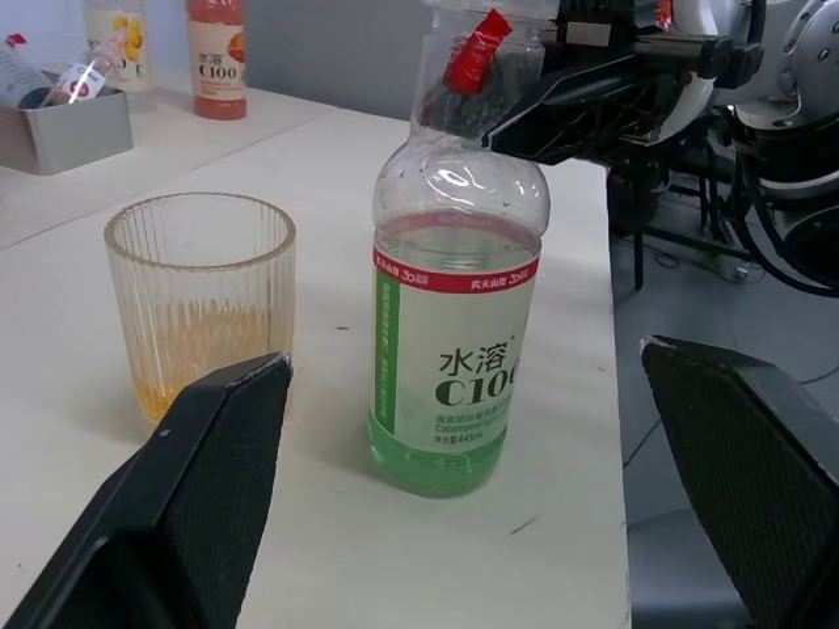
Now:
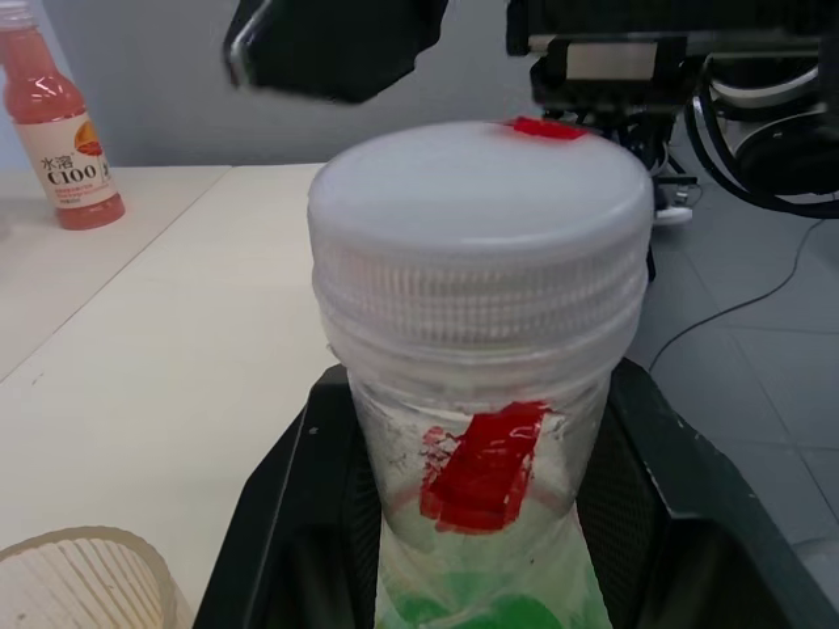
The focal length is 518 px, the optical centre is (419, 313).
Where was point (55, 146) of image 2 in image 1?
[213, 45]
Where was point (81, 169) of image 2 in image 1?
[226, 69]
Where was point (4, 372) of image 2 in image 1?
[143, 188]
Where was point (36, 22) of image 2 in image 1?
out of view
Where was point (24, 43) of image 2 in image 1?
out of view
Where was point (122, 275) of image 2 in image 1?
[238, 154]
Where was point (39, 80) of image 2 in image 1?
out of view
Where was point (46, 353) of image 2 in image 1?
[174, 184]
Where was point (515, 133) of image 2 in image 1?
moved
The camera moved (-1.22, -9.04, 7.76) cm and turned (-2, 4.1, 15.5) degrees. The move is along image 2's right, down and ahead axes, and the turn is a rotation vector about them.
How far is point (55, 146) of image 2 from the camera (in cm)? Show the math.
Same point in image 1: (213, 45)
Lens distortion: small
Without the rotation = (213, 45) rotated by (2, -4.1, -15.5) degrees = (94, 85)
Disparity in y = 85 - 146 = -61 px
Pixels from centre = 85 - 313 = -228 px
Depth = (focal length × move down - pixels from centre × move ahead) / disparity = (518 × (-9.04) - (-228) × 7.76) / (-61) = (-4682.72 - (-1769.28)) / (-61) = -2913.44 / (-61) = 47.8 cm
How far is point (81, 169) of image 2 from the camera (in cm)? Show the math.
Same point in image 1: (226, 69)
Lens distortion: small
Without the rotation = (226, 69) rotated by (2, -4.1, -15.5) degrees = (115, 107)
Disparity in y = 107 - 169 = -62 px
Pixels from centre = 107 - 313 = -206 px
Depth = (focal length × move down - pixels from centre × move ahead) / disparity = (518 × (-9.04) - (-206) × 7.76) / (-62) = (-4682.72 - (-1598.56)) / (-62) = -3084.16 / (-62) = 49.7 cm
